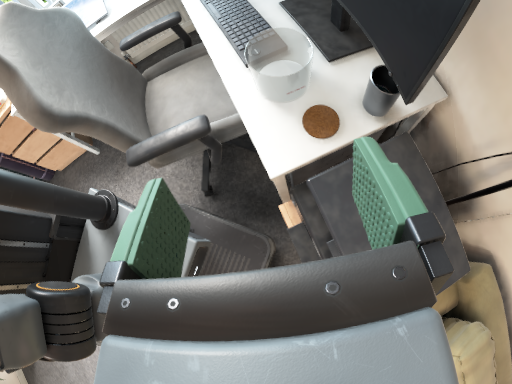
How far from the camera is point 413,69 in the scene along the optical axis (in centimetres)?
33.5

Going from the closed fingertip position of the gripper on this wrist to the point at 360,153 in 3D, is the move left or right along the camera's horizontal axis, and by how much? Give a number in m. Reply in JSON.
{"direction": "right", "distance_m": 0.042}

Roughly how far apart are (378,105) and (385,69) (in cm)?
8.6

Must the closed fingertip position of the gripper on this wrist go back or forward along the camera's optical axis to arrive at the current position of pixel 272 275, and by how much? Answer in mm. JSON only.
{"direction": "back", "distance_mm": 66}

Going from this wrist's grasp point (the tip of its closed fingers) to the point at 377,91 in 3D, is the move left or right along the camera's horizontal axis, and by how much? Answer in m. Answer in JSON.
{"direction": "right", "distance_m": 0.249}

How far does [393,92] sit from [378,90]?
0.093 meters

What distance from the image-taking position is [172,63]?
3.324 ft

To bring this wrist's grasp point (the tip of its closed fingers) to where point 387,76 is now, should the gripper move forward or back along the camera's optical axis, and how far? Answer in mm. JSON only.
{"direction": "forward", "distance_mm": 363}

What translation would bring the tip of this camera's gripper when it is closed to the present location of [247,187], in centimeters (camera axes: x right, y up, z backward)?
(-4.9, 2.1, -125.1)

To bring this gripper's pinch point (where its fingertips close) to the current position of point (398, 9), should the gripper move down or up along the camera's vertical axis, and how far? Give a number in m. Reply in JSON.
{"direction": "up", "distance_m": 0.291}

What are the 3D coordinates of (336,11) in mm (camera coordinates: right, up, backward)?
(218, 488, -554)

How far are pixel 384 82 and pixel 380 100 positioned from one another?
0.078 meters

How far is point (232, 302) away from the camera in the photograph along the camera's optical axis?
0.062m

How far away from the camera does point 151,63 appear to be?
1.690m

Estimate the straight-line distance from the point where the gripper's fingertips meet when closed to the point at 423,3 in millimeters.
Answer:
359

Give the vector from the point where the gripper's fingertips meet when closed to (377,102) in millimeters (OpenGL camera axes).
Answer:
(264, 194, -368)

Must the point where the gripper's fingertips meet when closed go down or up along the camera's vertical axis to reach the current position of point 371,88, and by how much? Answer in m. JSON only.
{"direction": "up", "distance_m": 0.217}

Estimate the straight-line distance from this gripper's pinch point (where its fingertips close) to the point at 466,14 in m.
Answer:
0.319

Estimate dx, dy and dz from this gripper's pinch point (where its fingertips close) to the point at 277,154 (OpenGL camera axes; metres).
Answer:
(0.046, 0.083, -0.452)

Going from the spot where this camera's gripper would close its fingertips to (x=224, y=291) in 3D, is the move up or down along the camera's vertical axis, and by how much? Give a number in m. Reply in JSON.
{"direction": "down", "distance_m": 0.030}
